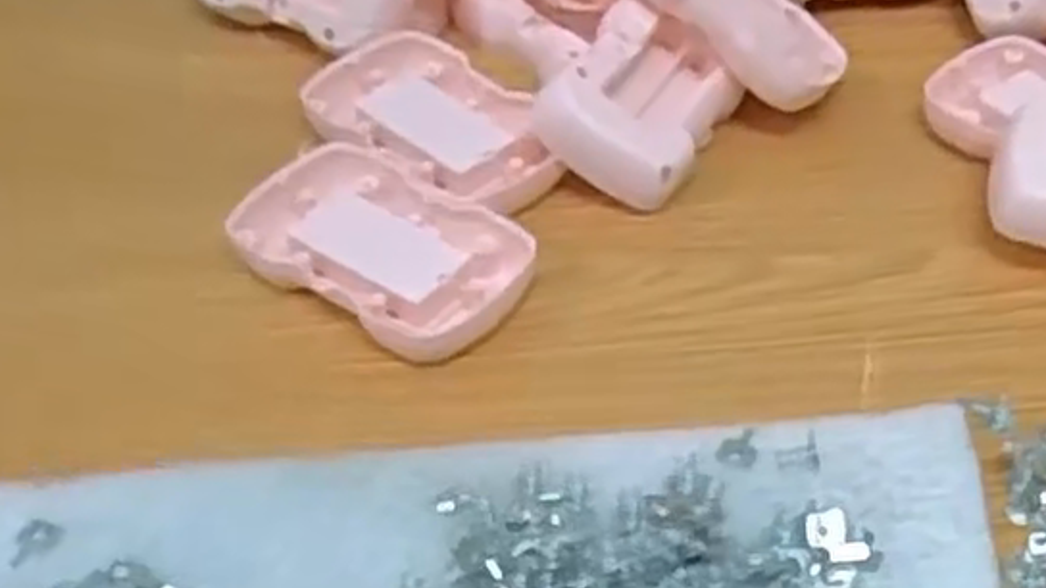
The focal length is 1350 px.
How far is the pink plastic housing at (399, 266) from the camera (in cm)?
40.9
